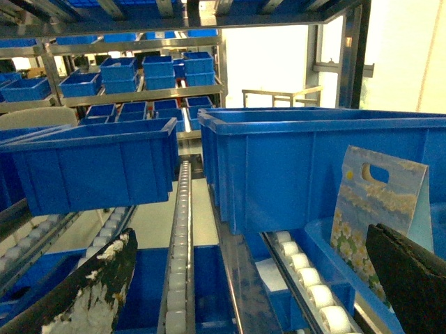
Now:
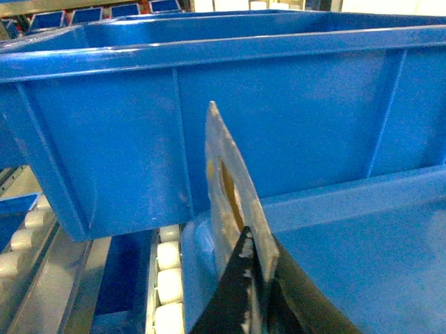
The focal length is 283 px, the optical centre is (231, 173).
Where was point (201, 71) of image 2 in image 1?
[328, 134]
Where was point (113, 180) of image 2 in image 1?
[270, 192]
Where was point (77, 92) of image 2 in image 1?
[269, 141]
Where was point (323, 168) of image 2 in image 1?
hidden
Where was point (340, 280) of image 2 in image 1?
hidden
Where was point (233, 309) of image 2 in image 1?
on the gripper
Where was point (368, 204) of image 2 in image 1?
hidden
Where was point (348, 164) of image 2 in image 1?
hidden
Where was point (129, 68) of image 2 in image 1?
[298, 131]
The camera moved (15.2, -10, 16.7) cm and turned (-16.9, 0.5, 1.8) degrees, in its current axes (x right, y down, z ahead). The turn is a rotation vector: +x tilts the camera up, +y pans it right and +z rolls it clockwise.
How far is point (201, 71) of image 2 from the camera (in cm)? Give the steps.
In image 1: (328, 134)
Lens distortion: small
With the camera's turn undone = (328, 134) rotated by (16.9, -0.5, -1.8) degrees = (331, 39)
Shift in x = 331 - 201 = 130 px
Pixels from centre = 331 - 231 = 100 px
Depth = (focal length · move right - pixels from centre · move ahead) / shift = (283 · 15.2 - 100 · 16.7) / 130 = (4301.6 - 1670) / 130 = 2631.6 / 130 = 20.2 cm
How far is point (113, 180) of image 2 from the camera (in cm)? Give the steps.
In image 1: (270, 192)
Lens distortion: small
With the camera's turn undone = (270, 192) rotated by (16.9, -0.5, -1.8) degrees = (268, 106)
Shift in x = 268 - 113 = 155 px
Pixels from centre = 268 - 231 = 37 px
Depth = (focal length · move right - pixels from centre · move ahead) / shift = (283 · 15.2 - 37 · 16.7) / 155 = (4301.6 - 617.9) / 155 = 3683.7 / 155 = 23.8 cm
